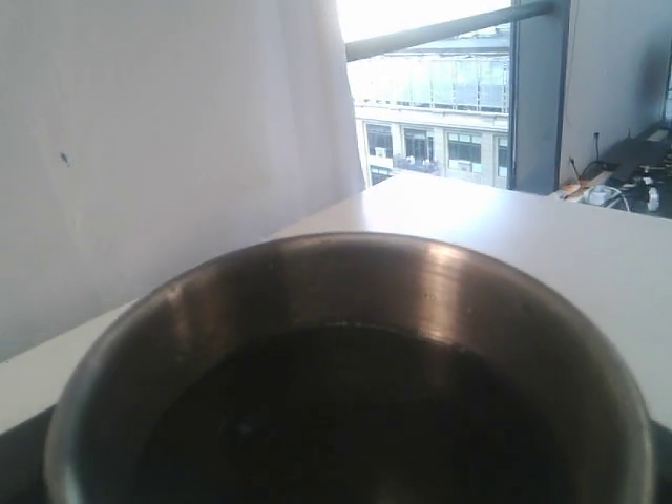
i need the depth for the spot at pixel (x=426, y=162)
No need to be exact. Reply in plain English. -> The distance between the camera and the spot at pixel (x=426, y=162) comes out to 252 cm.
i need the depth for the spot at pixel (x=260, y=182)
No need to be exact. Reply in plain English. -> The distance between the camera and the spot at pixel (x=260, y=182) comes out to 69 cm.
i need the depth for the spot at pixel (x=494, y=86)
No need to be exact. Reply in plain English. -> The distance between the camera and the spot at pixel (x=494, y=86) comes out to 224 cm.
i need the depth for the spot at pixel (x=274, y=60)
No need to be exact. Reply in plain English. -> The distance between the camera and the spot at pixel (x=274, y=60) comes out to 67 cm.
